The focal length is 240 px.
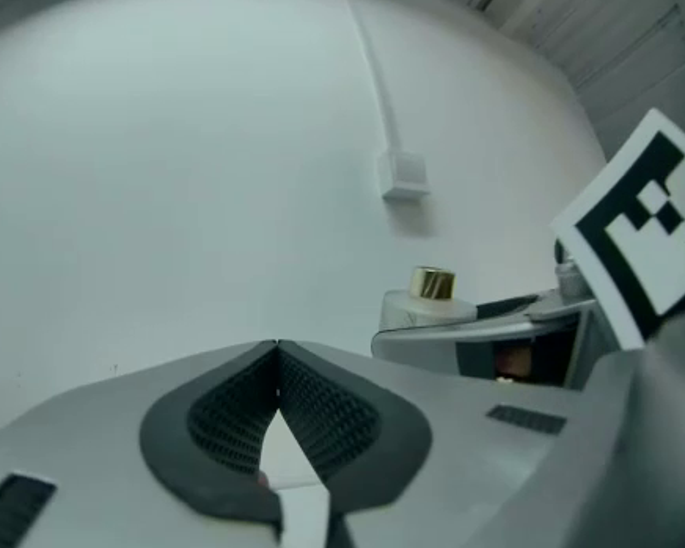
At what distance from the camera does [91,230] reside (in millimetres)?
263

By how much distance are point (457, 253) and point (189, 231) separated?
0.54m

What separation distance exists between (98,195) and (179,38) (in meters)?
0.46

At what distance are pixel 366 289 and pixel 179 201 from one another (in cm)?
36.8

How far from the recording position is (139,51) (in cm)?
27.2

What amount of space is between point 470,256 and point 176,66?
31.79 inches

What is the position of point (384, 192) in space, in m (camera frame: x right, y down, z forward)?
(0.085, -0.156, 0.452)

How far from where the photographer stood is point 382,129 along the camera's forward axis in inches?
18.94

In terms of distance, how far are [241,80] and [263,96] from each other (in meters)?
0.07

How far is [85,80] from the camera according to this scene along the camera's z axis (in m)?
0.22

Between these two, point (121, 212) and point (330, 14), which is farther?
point (330, 14)

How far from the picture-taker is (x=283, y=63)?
0.41 m

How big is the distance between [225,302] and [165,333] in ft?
0.37

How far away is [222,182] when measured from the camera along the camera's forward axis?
354 millimetres

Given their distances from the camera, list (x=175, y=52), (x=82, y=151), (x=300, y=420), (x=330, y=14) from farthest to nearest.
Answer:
(x=330, y=14) → (x=175, y=52) → (x=82, y=151) → (x=300, y=420)

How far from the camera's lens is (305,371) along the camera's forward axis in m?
0.09

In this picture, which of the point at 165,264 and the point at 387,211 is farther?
the point at 387,211

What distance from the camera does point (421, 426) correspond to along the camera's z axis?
2.39 inches

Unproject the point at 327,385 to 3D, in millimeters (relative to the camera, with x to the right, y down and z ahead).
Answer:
(-4, 38, 80)

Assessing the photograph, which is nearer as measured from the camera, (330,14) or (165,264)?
(165,264)

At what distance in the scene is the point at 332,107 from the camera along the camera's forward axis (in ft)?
1.45

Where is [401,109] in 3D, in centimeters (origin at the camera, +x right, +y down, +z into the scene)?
(16.7, -39.5, 50.9)

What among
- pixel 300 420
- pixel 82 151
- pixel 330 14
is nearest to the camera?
pixel 300 420
